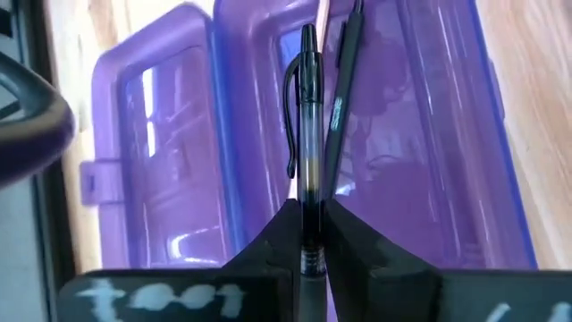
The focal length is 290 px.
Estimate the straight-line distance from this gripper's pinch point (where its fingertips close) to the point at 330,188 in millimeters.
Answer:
74

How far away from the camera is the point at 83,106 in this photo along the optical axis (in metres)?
0.28

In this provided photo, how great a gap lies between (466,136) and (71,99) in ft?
1.12

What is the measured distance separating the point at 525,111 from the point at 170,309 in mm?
188

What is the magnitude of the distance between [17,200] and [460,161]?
38.0 centimetres

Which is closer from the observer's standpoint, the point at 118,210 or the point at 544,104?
the point at 544,104

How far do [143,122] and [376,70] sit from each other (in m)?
0.19

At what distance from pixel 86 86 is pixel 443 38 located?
30.9 centimetres

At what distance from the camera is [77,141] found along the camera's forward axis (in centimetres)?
27.9

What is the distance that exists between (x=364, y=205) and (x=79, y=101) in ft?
0.94

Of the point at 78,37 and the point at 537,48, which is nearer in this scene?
the point at 537,48

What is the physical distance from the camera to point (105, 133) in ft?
0.83

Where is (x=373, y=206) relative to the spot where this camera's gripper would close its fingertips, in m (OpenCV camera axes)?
(0.042, 0.007, 0.066)

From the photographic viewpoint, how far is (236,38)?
199 mm

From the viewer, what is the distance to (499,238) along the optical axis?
15.0 cm

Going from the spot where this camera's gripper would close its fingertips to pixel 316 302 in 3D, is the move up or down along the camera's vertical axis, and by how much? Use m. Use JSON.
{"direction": "down", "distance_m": 0.028}

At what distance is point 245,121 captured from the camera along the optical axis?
19.8 centimetres

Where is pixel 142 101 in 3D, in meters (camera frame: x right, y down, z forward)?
(-0.127, -0.054, 0.251)

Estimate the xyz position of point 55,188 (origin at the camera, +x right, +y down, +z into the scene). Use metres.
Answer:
(-0.223, 0.024, 0.276)

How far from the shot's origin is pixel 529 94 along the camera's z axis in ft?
0.50

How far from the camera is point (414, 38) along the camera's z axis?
173 mm

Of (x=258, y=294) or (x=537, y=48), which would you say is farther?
(x=537, y=48)

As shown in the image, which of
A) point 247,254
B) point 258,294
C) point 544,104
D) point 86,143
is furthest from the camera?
point 86,143

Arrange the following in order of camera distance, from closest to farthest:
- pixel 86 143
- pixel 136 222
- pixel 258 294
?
pixel 258 294 < pixel 136 222 < pixel 86 143

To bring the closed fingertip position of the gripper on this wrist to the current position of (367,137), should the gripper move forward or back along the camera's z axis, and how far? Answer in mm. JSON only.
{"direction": "forward", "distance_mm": 70}

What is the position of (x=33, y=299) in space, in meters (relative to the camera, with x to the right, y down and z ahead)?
(-0.231, 0.123, 0.260)

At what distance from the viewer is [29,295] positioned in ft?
0.86
